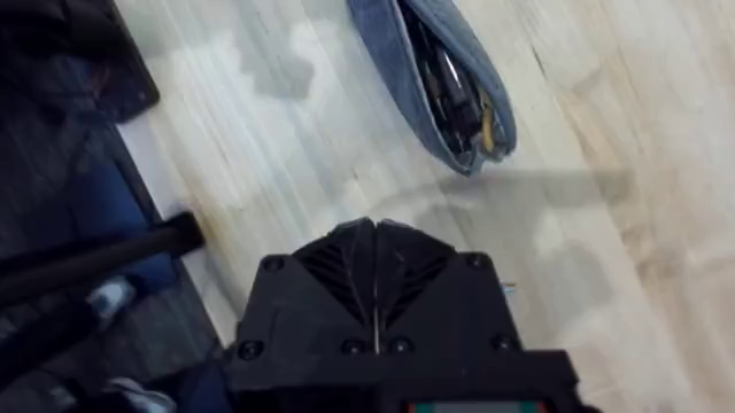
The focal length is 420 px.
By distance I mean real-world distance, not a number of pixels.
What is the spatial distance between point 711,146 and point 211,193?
504 millimetres

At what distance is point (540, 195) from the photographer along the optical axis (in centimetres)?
41.2

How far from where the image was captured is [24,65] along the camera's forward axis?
5.335ft

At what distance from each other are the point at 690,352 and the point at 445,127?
319 mm

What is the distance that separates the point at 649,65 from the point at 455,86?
0.576ft

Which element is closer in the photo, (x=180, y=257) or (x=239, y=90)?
(x=239, y=90)

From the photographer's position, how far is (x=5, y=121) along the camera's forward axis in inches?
65.47

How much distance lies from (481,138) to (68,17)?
0.416 m

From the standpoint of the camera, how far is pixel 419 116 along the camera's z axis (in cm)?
38.2

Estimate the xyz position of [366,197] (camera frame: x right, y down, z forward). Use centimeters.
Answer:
(-0.6, -0.3, 44.9)

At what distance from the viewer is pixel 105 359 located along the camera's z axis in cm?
165.8

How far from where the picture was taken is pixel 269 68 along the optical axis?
0.454 meters

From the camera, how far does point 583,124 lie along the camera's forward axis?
1.300ft

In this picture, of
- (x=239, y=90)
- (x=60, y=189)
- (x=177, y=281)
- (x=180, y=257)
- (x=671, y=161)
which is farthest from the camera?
(x=60, y=189)

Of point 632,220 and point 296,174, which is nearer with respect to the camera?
point 632,220

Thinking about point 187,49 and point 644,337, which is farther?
point 187,49

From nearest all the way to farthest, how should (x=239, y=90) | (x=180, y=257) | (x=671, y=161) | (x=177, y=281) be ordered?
(x=671, y=161) < (x=239, y=90) < (x=180, y=257) < (x=177, y=281)

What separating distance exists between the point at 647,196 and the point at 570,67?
0.464 ft

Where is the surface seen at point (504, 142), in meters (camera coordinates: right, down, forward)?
(0.117, -0.051, 0.373)

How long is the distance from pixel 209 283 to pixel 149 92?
232mm

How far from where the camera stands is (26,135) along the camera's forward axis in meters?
1.653

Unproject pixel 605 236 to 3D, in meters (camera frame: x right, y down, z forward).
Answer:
(0.224, 0.035, 0.404)

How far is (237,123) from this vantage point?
469mm
